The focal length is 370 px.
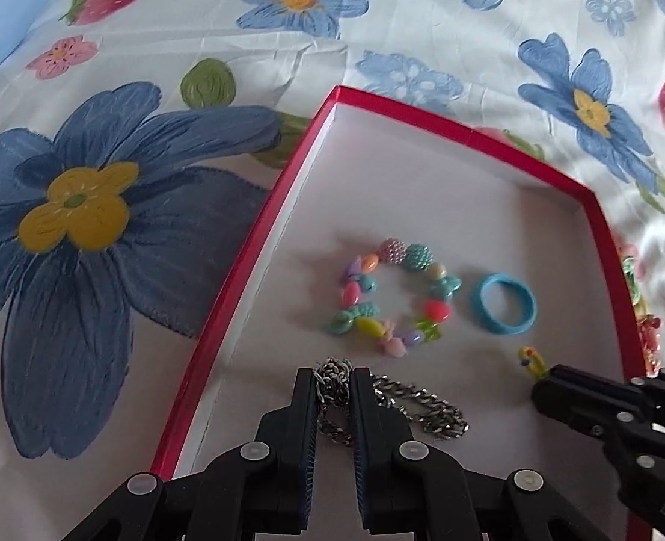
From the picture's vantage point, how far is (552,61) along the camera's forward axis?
39.8 centimetres

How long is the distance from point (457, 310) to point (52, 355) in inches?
7.84

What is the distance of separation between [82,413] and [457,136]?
271 millimetres

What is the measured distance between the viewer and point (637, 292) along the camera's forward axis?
0.227 m

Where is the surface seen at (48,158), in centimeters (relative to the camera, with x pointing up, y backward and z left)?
(8.3, -19.9, 20.4)

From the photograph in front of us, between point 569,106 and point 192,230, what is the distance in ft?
1.665

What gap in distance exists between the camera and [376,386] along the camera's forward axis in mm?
143

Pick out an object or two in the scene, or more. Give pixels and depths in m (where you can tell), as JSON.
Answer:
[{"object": "yellow multicoloured elastic band", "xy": [533, 359]}, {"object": "red-rimmed box", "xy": [278, 187], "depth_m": 0.161}, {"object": "blue hair band", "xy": [505, 304]}, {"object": "silver chain", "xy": [416, 408]}, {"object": "colourful bead bracelet", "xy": [391, 298]}]

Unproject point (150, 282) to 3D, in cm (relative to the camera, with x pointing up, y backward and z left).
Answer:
(-0.5, -15.5, 8.4)

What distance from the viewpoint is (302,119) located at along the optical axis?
260mm

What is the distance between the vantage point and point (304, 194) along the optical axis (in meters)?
0.197

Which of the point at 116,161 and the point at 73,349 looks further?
the point at 116,161

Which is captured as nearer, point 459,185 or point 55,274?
point 55,274

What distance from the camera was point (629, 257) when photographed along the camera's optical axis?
0.777ft

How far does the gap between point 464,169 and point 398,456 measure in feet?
0.714

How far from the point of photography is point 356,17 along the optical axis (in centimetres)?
33.9

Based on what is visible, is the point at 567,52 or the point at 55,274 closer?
the point at 55,274

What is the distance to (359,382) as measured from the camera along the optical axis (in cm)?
10.7
